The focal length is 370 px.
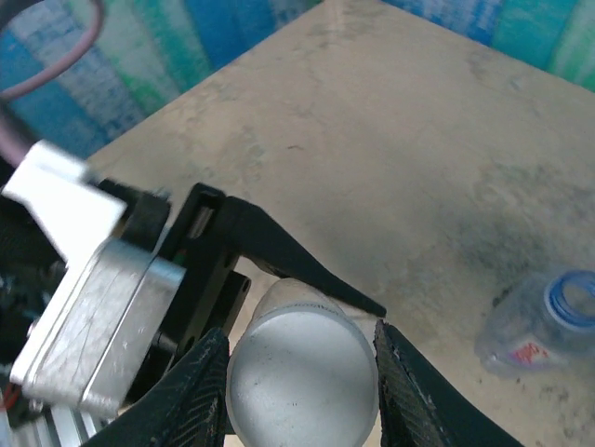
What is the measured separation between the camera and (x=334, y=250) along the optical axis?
44.1 centimetres

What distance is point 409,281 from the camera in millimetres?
403

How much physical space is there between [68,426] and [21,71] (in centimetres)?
49.4

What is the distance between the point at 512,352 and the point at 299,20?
2.179 ft

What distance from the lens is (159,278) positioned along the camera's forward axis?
9.4 centimetres

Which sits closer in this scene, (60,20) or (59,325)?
(59,325)

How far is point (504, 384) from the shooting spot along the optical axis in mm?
339

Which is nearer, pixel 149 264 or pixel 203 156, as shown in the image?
pixel 149 264

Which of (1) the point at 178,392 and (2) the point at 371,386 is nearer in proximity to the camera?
(1) the point at 178,392

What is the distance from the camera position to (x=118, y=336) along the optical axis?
0.294 feet

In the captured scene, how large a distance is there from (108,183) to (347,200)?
38.6 cm

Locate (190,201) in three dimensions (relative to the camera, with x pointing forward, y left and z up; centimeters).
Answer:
(16.6, 4.9, 0.9)

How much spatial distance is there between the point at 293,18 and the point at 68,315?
2.707ft

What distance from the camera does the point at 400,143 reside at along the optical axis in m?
0.502

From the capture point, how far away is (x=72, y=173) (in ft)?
0.325

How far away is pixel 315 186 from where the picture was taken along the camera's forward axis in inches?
19.44

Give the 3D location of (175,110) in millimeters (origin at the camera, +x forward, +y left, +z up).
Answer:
(634, 214, 193)

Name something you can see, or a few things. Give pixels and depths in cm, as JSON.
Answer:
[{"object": "white bottle cap", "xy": [303, 372], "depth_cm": 8.9}]
